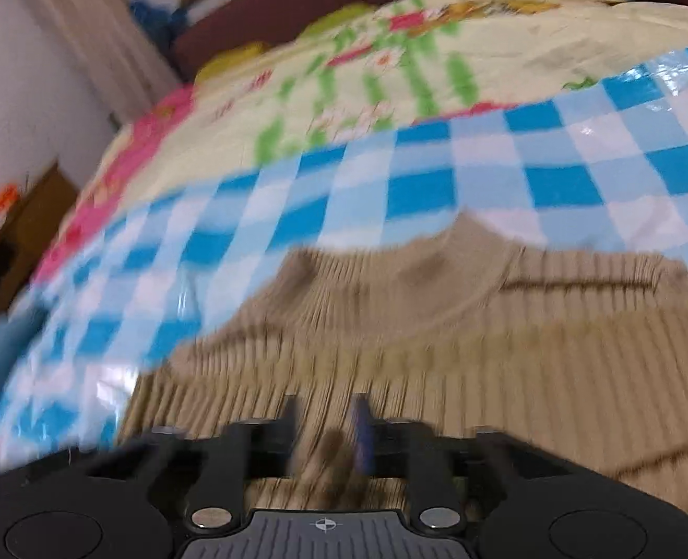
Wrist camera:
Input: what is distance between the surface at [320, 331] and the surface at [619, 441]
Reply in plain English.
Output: 17.3 centimetres
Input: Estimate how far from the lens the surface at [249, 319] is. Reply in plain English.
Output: That's 25.3 centimetres.
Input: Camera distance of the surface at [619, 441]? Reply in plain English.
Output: Roughly 12.1 centimetres.
